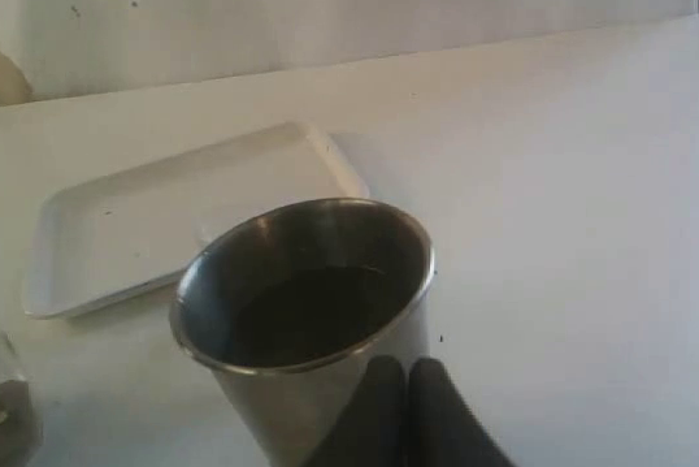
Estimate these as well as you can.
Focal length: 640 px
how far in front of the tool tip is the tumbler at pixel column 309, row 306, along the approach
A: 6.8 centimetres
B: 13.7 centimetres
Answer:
B: 13.7 centimetres
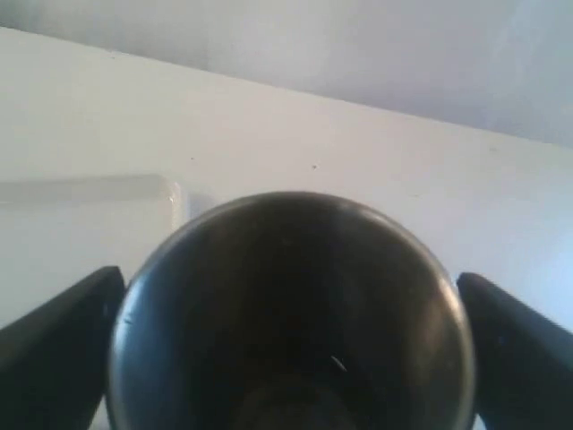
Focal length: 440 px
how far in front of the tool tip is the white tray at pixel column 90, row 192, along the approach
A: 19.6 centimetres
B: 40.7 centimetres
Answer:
A: 19.6 centimetres
